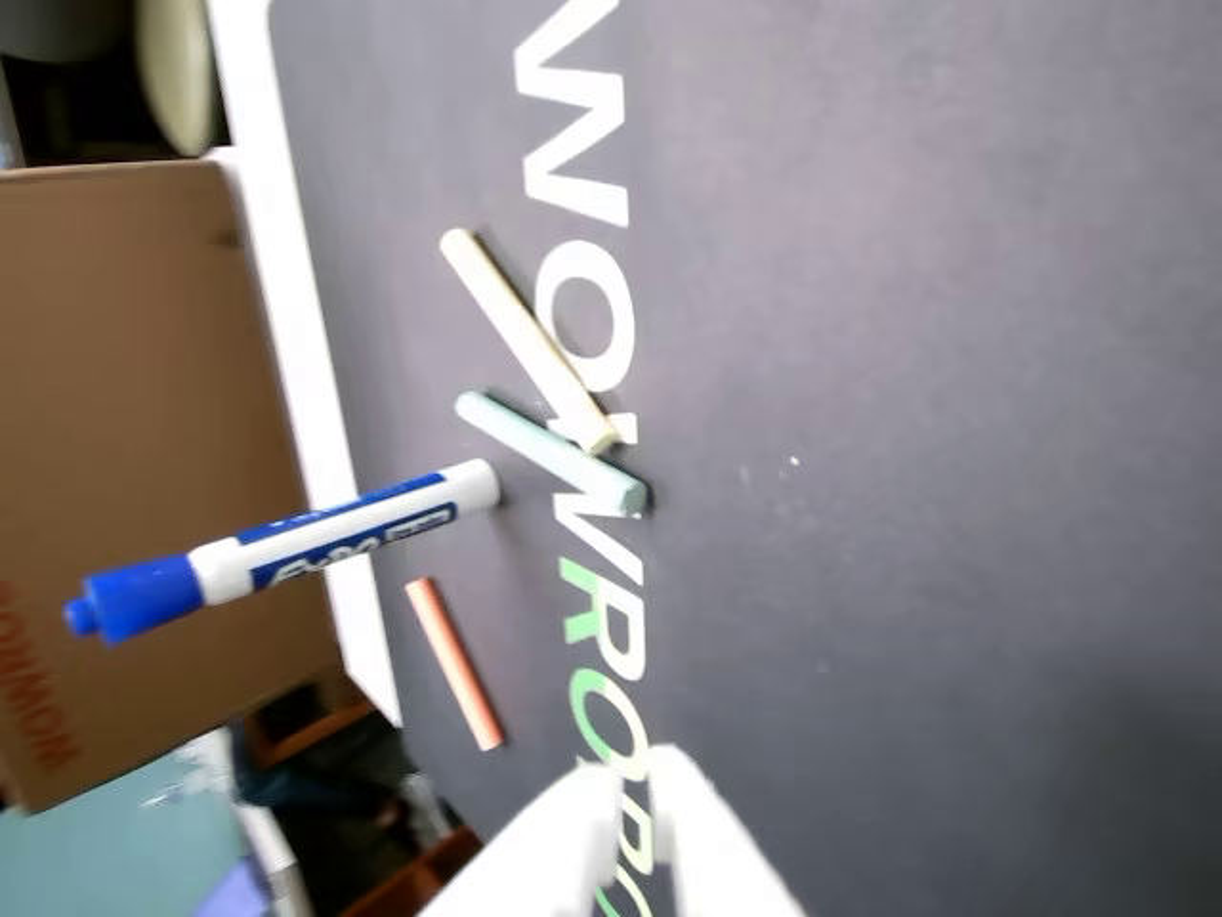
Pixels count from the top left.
**To pick up the marker, how wide is it across?**
1.7 cm

**i need the depth for the brown cardboard box**
43.9 cm

